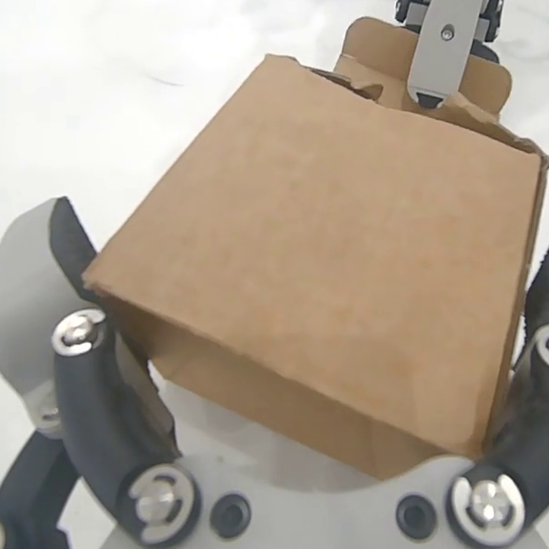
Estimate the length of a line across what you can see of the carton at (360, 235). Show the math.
Physical size ≈ 8.4 cm
Opposite edges: (183, 152), (520, 311)
Size in pixels = √((520 - 183)² + (311 - 152)²) = 373 px
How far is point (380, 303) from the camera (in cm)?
8.7
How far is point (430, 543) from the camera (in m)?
0.055
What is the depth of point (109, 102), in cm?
21.3
